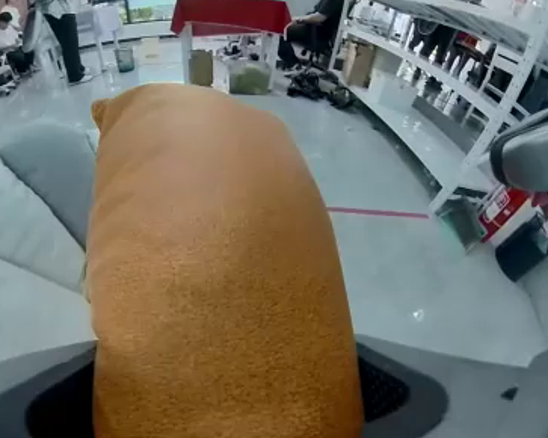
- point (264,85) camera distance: 1.79 m.
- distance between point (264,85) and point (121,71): 1.80 m.
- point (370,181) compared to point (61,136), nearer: Point (61,136).
